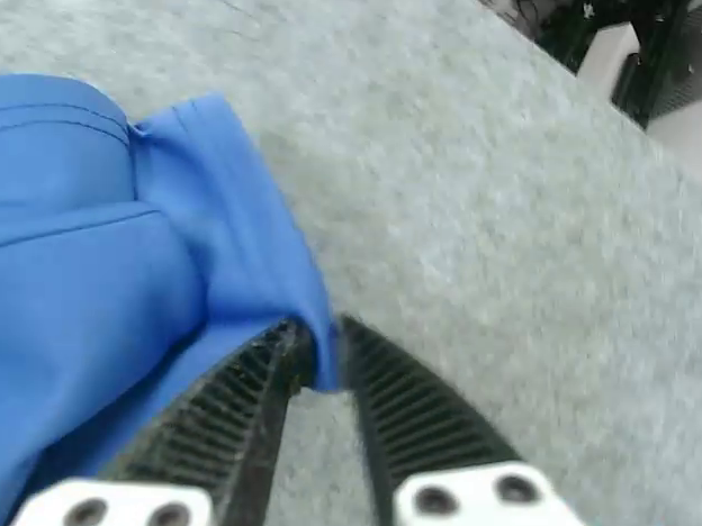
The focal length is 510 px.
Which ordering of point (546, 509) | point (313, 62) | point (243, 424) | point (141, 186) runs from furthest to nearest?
point (313, 62) → point (141, 186) → point (243, 424) → point (546, 509)

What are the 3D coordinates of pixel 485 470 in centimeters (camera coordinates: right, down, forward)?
(2.1, 3.2, 8.1)

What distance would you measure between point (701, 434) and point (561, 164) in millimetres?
152

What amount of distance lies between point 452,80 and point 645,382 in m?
0.17

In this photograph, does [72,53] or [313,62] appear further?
[313,62]

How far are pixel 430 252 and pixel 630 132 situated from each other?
0.13 metres

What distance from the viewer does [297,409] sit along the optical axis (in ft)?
0.66

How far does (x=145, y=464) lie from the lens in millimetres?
84

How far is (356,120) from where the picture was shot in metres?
0.22

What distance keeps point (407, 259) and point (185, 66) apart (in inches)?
4.74

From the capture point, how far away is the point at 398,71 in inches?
9.09

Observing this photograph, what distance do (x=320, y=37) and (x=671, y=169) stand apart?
195 mm

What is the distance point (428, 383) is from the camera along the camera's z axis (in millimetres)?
106

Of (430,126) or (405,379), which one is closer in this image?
(405,379)

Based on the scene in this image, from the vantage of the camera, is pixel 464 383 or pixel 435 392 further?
pixel 464 383

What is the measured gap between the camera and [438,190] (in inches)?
9.06

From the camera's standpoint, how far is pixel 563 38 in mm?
1059

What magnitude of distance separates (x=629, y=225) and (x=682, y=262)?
0.121 feet

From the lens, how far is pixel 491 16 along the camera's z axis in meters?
0.25

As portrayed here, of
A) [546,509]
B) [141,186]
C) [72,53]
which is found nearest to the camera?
[546,509]

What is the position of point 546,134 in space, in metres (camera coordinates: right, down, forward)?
(0.095, -0.063, 0.251)

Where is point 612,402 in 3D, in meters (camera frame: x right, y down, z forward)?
(0.123, 0.066, 0.244)

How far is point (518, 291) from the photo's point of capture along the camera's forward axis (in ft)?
0.78
